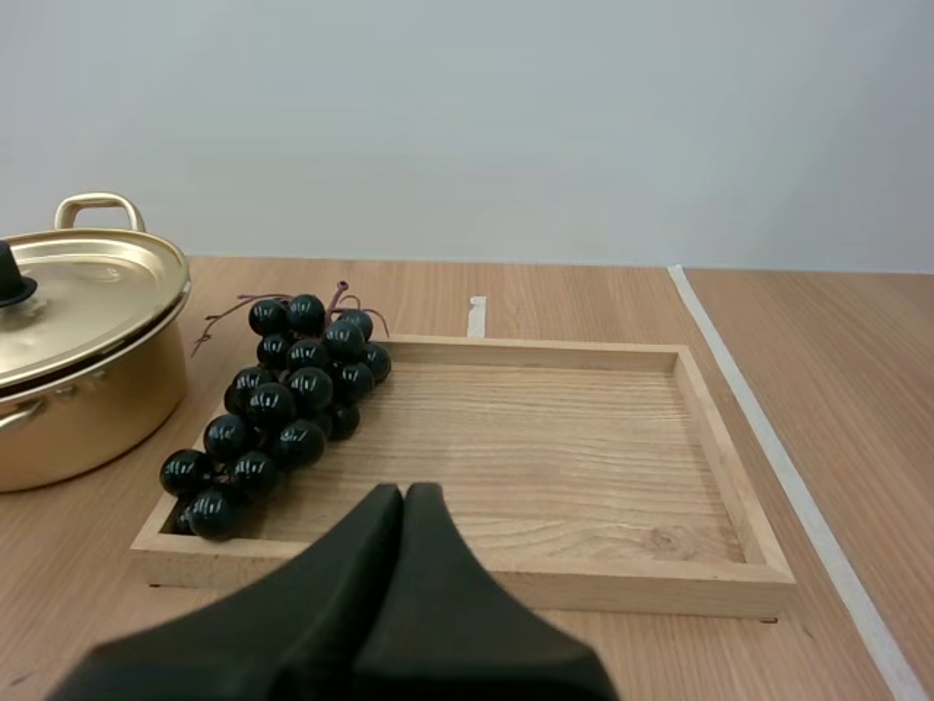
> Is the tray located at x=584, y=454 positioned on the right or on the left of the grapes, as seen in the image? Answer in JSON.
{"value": "right"}
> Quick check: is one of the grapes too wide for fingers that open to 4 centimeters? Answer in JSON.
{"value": false}
